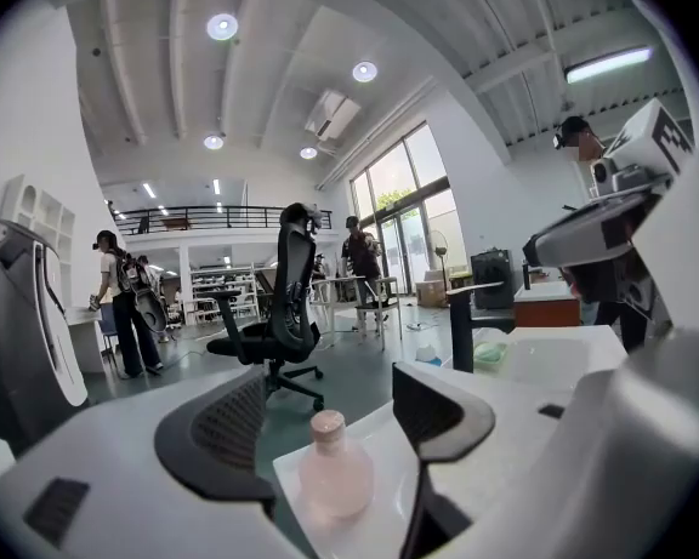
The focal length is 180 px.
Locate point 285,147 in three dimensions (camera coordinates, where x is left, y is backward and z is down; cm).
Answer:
(219.8, -553.1, -481.4)

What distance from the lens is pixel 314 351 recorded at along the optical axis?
188.4cm

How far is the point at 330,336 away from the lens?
234.7cm

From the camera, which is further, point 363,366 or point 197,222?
point 197,222

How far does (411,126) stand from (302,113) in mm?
3259

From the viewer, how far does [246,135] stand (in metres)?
4.58

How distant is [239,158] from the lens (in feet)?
16.10

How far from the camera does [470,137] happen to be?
9.538 ft

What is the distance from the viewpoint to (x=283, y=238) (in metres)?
0.77

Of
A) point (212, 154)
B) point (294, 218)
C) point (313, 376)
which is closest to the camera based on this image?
point (294, 218)

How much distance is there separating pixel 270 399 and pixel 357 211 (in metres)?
6.52

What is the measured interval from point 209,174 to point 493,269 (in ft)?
25.47

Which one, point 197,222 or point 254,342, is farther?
point 197,222

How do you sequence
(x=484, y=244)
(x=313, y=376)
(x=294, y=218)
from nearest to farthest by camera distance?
(x=294, y=218) < (x=313, y=376) < (x=484, y=244)

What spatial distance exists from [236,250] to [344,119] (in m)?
5.38

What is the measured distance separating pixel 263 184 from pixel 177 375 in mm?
6257

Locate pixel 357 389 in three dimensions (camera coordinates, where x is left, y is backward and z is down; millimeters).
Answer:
(-63, -1100, 723)

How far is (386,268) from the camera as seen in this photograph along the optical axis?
232.95 inches

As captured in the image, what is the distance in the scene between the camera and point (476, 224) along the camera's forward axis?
3.27 metres

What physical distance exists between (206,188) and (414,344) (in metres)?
6.96

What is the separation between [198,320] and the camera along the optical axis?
14.621 feet

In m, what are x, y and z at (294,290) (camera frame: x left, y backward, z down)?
(0.321, -1.036, 0.064)

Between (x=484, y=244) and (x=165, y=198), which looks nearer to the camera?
(x=484, y=244)
